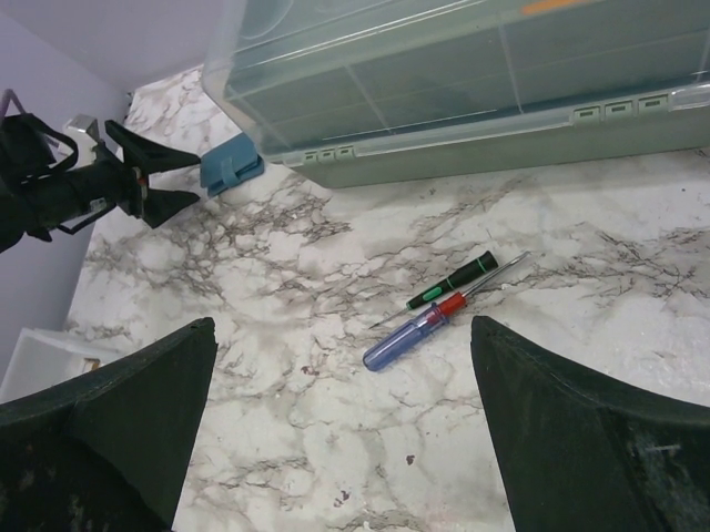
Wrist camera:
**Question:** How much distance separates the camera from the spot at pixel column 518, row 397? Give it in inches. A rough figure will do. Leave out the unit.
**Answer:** 4

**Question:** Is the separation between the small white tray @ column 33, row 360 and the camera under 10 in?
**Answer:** no

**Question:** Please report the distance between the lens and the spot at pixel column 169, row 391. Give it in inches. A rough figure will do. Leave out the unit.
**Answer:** 4

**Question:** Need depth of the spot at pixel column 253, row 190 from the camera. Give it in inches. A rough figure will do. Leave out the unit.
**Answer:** 24

